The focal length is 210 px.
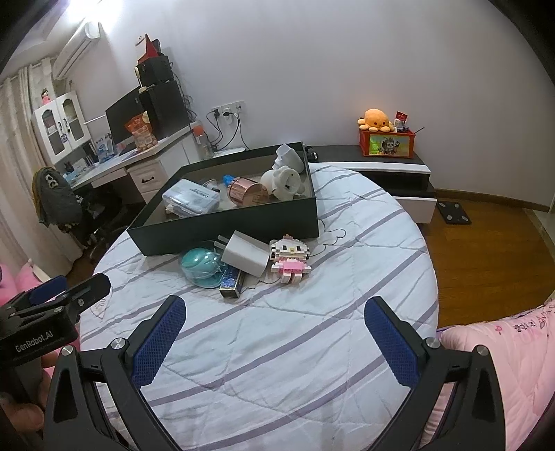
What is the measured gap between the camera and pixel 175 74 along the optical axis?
42.27 inches

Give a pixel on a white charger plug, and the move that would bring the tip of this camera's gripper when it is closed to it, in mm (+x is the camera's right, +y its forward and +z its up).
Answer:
(244, 256), offset (-32, 101, 16)

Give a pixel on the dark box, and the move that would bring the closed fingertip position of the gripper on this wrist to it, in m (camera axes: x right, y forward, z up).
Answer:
[222, 222], offset (-0.062, 0.122, 0.055)

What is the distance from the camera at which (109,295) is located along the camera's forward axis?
258mm

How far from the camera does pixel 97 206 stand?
1397mm

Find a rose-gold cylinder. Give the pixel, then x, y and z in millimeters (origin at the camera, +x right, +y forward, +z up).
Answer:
[244, 191], at (-41, 300, 66)

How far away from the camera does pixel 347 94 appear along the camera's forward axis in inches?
41.14

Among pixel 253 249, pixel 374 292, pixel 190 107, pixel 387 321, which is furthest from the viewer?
pixel 190 107

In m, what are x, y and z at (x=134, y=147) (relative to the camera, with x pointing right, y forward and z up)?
(-1.099, 1.321, 0.711)

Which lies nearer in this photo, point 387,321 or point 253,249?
point 387,321

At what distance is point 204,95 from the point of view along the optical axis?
119.2 centimetres

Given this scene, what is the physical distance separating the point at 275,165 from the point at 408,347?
38.6 centimetres

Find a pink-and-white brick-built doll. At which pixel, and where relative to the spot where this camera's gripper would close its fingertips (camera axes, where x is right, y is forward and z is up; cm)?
[289, 256], offset (1.6, 9.9, 1.6)

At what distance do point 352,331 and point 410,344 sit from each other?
11.8cm

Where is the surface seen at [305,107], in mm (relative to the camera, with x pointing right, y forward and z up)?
(201, 1172, 827)

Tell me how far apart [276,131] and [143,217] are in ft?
4.088

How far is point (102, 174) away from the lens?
3.724 ft

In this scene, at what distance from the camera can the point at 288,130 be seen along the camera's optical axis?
51.23 inches

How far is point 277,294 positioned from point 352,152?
1.218 metres

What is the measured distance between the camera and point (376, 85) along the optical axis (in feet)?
3.120

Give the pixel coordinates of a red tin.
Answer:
[387,142]

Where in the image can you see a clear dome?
[201, 263]

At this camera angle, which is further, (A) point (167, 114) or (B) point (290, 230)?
(A) point (167, 114)
